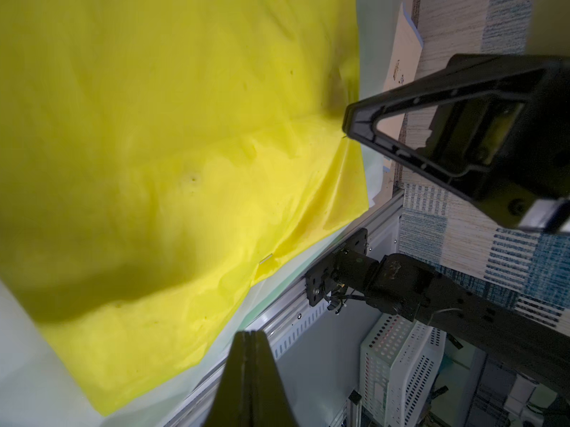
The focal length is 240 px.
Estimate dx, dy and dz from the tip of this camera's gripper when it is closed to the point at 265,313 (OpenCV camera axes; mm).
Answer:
(-19, 89, 258)

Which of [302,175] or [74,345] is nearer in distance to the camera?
[74,345]

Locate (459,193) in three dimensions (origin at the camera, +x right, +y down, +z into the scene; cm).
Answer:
(9.9, -1.1, 15.1)

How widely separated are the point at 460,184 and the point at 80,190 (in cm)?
18.7

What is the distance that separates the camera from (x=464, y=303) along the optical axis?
1.221 ft

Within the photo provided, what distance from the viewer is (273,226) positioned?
0.443 feet

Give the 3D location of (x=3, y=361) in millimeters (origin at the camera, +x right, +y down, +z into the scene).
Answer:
(-109, 54, 80)

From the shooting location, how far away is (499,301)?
61.4 cm

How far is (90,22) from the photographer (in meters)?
0.067

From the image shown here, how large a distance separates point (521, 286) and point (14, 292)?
785 millimetres

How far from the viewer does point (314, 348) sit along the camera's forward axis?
1.603ft

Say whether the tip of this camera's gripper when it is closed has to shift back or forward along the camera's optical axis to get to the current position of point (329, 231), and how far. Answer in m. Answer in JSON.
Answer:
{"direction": "forward", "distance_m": 0.087}

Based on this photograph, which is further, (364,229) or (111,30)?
(364,229)

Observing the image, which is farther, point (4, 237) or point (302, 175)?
point (302, 175)

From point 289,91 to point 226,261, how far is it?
8.7 centimetres

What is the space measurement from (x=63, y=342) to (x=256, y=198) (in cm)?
9.6

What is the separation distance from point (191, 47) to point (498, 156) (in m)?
0.158

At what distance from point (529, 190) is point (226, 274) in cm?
16.1

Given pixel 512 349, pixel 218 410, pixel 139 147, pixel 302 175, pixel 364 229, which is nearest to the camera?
pixel 218 410

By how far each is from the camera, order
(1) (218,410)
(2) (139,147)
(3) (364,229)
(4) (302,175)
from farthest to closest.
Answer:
(3) (364,229) → (4) (302,175) → (2) (139,147) → (1) (218,410)

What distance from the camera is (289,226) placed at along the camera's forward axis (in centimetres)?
15.4

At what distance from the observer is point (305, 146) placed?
0.143 meters

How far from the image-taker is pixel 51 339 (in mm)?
80

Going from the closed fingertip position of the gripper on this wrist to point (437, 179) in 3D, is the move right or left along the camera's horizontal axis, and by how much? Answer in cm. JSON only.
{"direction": "right", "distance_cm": 9.9}

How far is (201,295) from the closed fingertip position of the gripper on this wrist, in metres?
0.038

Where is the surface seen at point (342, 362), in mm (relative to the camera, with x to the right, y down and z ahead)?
(135, 338, 606)

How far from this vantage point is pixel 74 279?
0.082 metres
